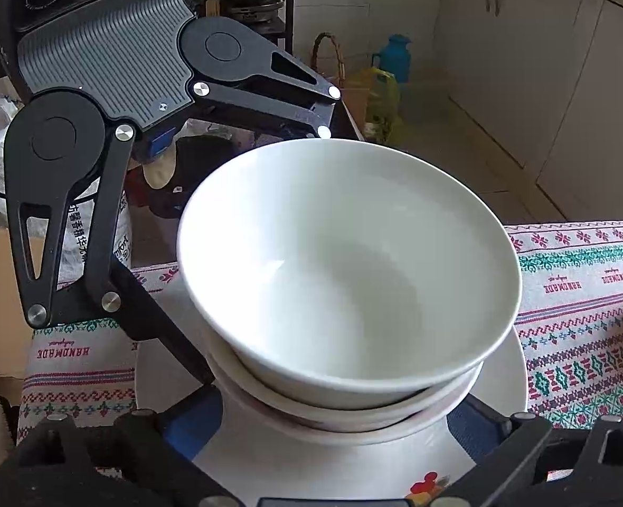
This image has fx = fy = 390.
between point 551,221 and point 449,331 which is further from camera
Reply in plain English. Of point 551,221 and point 449,331, the camera is farther from point 551,221.
which one is more distant point 446,219 or point 345,60
Reply in plain English. Between point 446,219 and point 345,60, the greater distance from the camera belongs to point 345,60.
what depth is point 402,100 at
Reply in plain English. The camera is separated from point 402,100 by 60.9 inches.
Depth comparison between point 301,199 and point 104,324: which is farther? Reply in plain English. Comparing how far point 301,199 and point 104,324 are from the camera, the farther is point 104,324.
Quick check: how far is point 402,100 from point 551,221? Reply in plain English. The real-world distance between point 402,100 and point 551,221 is approximately 31.6 inches.
